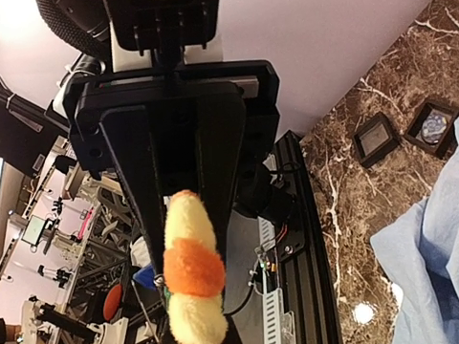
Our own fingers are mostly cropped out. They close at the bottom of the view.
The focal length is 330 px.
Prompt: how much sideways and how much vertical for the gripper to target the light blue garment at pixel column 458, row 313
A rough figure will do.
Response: 25cm right, then 14cm down.

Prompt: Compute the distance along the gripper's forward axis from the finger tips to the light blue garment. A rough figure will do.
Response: Approximately 8cm.

